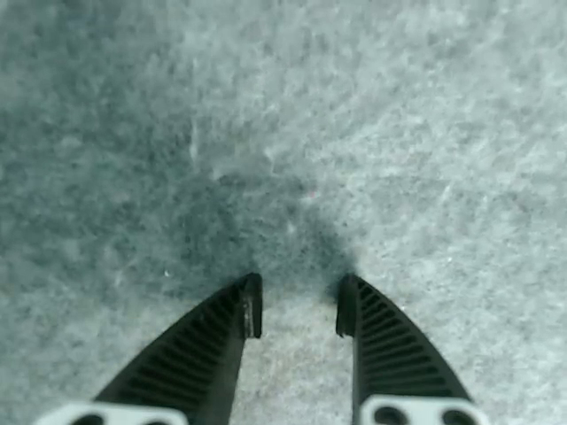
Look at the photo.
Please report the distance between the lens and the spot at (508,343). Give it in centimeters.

12.3

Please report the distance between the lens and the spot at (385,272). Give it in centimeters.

11.9

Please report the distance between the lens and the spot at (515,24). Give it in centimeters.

10.4

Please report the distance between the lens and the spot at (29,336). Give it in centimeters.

12.3

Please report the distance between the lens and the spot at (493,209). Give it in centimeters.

11.5

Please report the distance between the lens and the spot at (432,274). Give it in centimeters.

11.9

